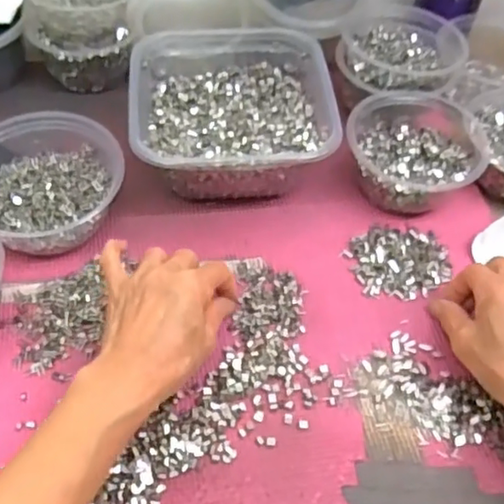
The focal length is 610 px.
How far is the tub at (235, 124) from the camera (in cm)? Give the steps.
Opposite edges: (128, 115), (340, 115)
Physical size ≈ 19.6 cm
Size in the image = 340 - 128 = 212 px
Distance = focal length * physical size / size in the image = 610 * 19.6 / 212 = 56.4 cm
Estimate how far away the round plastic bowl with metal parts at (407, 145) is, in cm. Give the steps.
Opposite edges: (348, 146), (487, 146)
Physical size ≈ 12.4 cm
Size in the image = 487 - 348 = 139 px
Distance = focal length * physical size / size in the image = 610 * 12.4 / 139 = 54.4 cm
